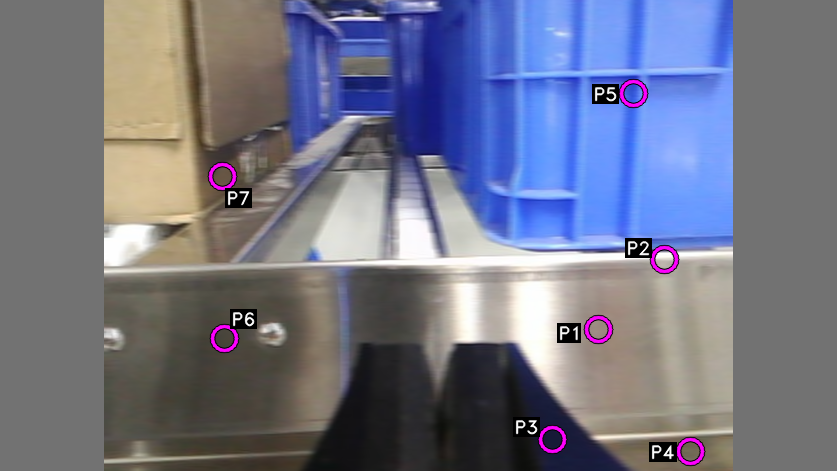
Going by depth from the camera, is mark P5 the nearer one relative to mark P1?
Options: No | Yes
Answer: No
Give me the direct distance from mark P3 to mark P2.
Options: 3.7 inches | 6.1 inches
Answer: 6.1 inches
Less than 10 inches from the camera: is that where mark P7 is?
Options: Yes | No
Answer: No
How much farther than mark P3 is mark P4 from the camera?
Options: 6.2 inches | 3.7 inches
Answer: 6.2 inches
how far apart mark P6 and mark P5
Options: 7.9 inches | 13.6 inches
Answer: 7.9 inches
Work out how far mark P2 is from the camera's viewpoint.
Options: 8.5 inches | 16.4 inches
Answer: 8.5 inches
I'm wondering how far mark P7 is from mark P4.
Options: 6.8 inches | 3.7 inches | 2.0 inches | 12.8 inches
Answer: 12.8 inches
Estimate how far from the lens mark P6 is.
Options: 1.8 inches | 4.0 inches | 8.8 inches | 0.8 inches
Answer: 8.8 inches
